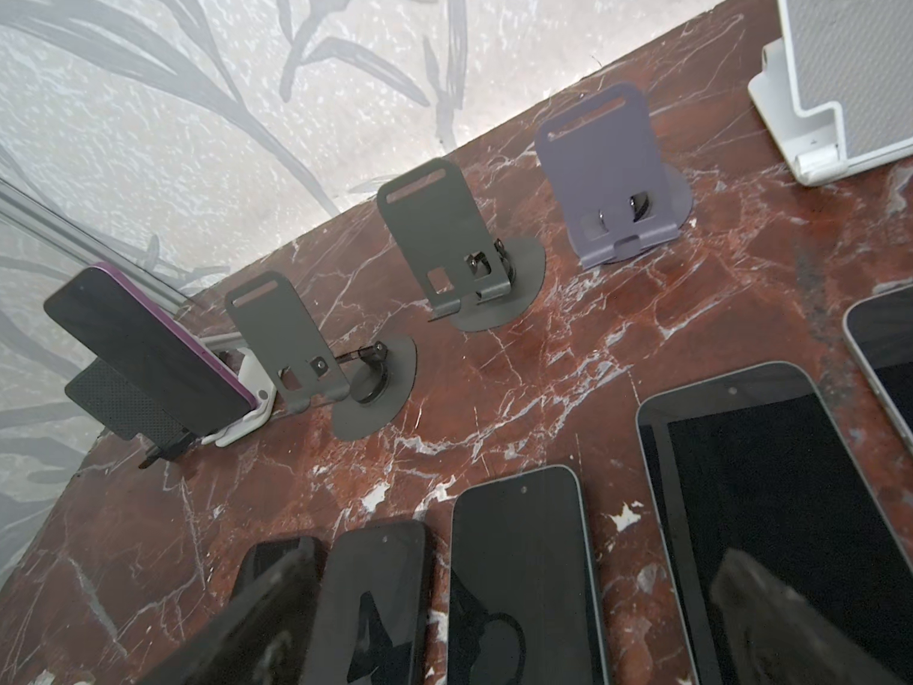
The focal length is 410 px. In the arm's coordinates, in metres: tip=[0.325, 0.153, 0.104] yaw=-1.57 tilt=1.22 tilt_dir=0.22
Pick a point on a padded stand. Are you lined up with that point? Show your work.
Padded stand: at (623, 196)
Spot straight below the gripper: (629, 622)
Gap right in the picture ~ 0.046 m
Gap up in the picture ~ 0.182 m
Picture right, in the arm's axes = (cos(yaw), sin(yaw)) = (cos(-1.57), sin(-1.57)) = (0.001, -1.000)
Picture up, in the arm's axes = (-sin(yaw), cos(yaw)) = (1.000, 0.001)
Move = gap right * picture right + gap up * picture up = 0.046 * (0.001, -1.000) + 0.182 * (1.000, 0.001) = (0.182, -0.046) m
New position = tip + move = (0.325, 0.153) + (0.182, -0.046) = (0.507, 0.107) m
Length of the move = sqrt(0.182**2 + (-0.046)**2) = 0.188 m
Lined up (within 0.02 m)? 0.188 >= 0.02, so no
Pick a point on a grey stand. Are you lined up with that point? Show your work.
Grey stand: at (383, 379)
Spot straight below the gripper: (629, 622)
Gap right in the picture ~ -0.155 m
Gap up in the picture ~ 0.153 m
Picture right, in the arm's axes = (cos(yaw), sin(yaw)) = (cos(-1.57), sin(-1.57)) = (0.001, -1.000)
Picture up, in the arm's axes = (-sin(yaw), cos(yaw)) = (1.000, 0.001)
Move = gap right * picture right + gap up * picture up = -0.155 * (0.001, -1.000) + 0.153 * (1.000, 0.001) = (0.153, 0.155) m
New position = tip + move = (0.325, 0.153) + (0.153, 0.155) = (0.478, 0.308) m
Length of the move = sqrt(0.153**2 + 0.155**2) = 0.218 m
Lined up (within 0.02 m)? 0.218 >= 0.02, so no
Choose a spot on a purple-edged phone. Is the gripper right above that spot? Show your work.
Purple-edged phone: at (99, 307)
Spot straight below the gripper: (629, 622)
Gap right in the picture ~ -0.319 m
Gap up in the picture ~ 0.190 m
Picture right, in the arm's axes = (cos(yaw), sin(yaw)) = (cos(-1.57), sin(-1.57)) = (0.001, -1.000)
Picture up, in the arm's axes = (-sin(yaw), cos(yaw)) = (1.000, 0.001)
Move = gap right * picture right + gap up * picture up = -0.319 * (0.001, -1.000) + 0.190 * (1.000, 0.001) = (0.190, 0.319) m
New position = tip + move = (0.325, 0.153) + (0.190, 0.319) = (0.515, 0.472) m
Length of the move = sqrt(0.190**2 + 0.319**2) = 0.371 m
Lined up (within 0.02 m)? 0.371 >= 0.02, so no
